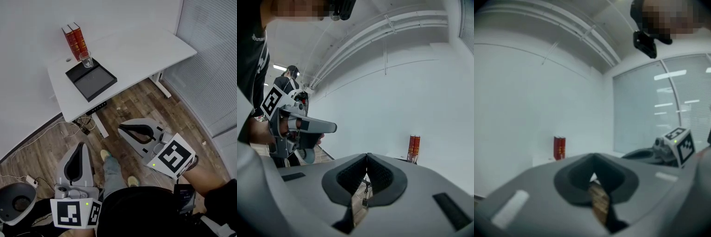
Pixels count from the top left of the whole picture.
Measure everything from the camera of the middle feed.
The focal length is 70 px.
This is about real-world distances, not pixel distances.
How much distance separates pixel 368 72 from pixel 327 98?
5.776 feet

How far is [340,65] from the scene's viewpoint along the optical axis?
7.438ft

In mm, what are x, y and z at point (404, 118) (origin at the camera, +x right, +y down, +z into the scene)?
(619, 3, 760)

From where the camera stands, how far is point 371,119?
3.632 ft

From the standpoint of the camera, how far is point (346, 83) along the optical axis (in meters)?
1.764

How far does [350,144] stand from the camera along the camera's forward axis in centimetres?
140.5

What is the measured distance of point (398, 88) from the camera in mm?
842

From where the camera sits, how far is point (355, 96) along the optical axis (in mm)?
1453

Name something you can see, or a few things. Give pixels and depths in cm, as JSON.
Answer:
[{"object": "cup", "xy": [412, 158], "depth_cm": 44.3}, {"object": "books", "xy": [413, 146], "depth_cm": 52.1}]

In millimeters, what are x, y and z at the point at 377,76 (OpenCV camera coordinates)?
(378, -775, 1112)

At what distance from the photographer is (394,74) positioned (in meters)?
0.894

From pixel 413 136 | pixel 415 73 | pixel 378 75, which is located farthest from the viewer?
pixel 378 75

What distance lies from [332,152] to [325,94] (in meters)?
2.113

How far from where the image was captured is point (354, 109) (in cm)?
141.2

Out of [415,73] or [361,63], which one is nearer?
[415,73]

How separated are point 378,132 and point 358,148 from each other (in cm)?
50.4

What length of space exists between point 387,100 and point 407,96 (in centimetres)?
29.0

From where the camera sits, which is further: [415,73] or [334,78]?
[334,78]
